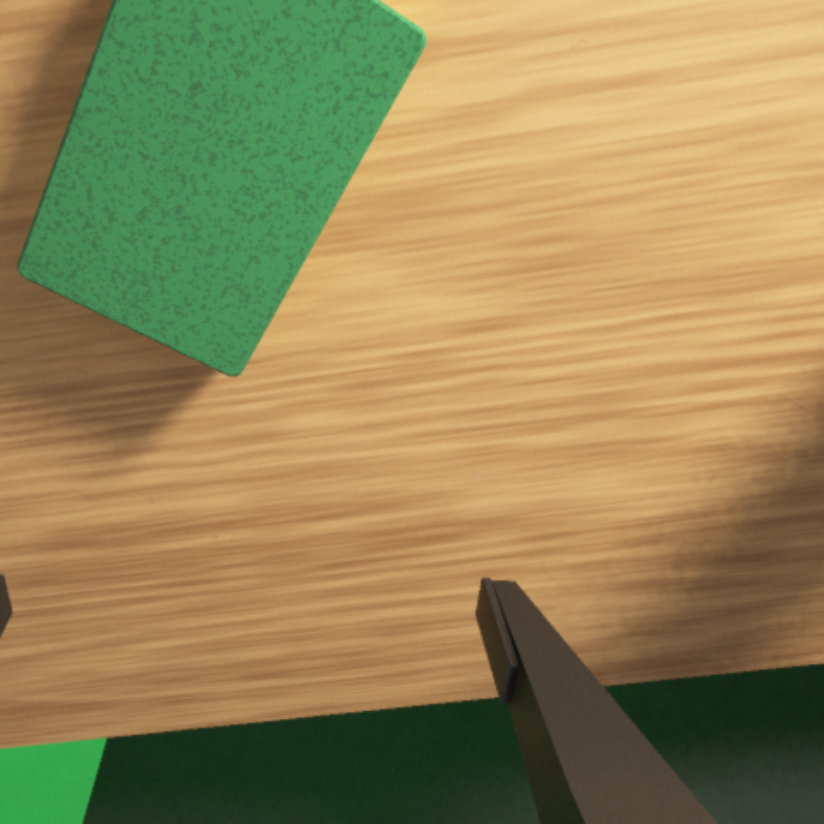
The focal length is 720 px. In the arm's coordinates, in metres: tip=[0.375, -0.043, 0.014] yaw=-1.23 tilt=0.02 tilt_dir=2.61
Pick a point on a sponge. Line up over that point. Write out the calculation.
Sponge: pixel (212, 160)
Where the gripper would land: (274, 363)
Error right in the image ≈ -0.014 m
Error up in the image ≈ 0.070 m
Image right, in the arm's axes = (cos(yaw), sin(yaw)) = (cos(-1.23), sin(-1.23)) = (0.334, -0.942)
Image up, in the arm's axes = (-sin(yaw), cos(yaw)) = (0.942, 0.334)
Move = error right × image right + error up × image up = -0.014 × (0.334, -0.942) + 0.070 × (0.942, 0.334) = (0.061, 0.037) m
New position = tip + move = (0.375, -0.043) + (0.061, 0.037) = (0.436, -0.006) m
Length of the move = √(0.061² + 0.037²) = 0.071 m
Lined up before moving (within 0.02 m)? 0.071 ≥ 0.02, so no
